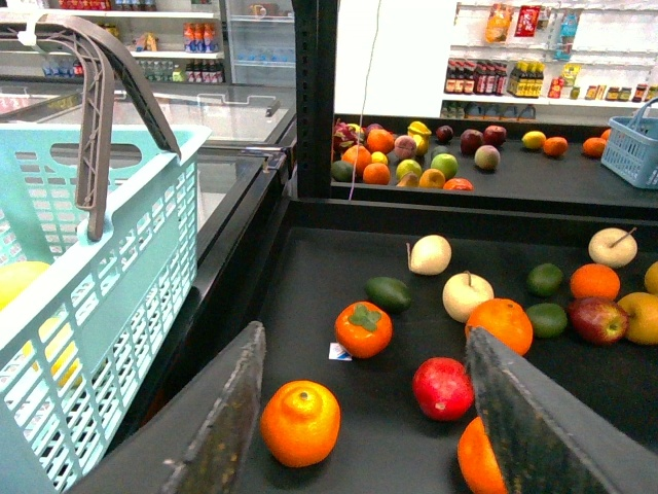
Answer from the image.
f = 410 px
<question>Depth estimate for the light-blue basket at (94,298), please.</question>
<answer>About 10.8 inches.</answer>
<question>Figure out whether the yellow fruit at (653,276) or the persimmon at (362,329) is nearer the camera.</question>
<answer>The persimmon.</answer>
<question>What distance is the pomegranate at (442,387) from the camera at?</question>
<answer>About 20.1 inches.</answer>
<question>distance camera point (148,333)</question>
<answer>About 14.8 inches.</answer>
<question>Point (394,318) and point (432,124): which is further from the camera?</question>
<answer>Point (432,124).</answer>
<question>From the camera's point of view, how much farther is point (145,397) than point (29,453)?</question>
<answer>About 6.0 inches.</answer>
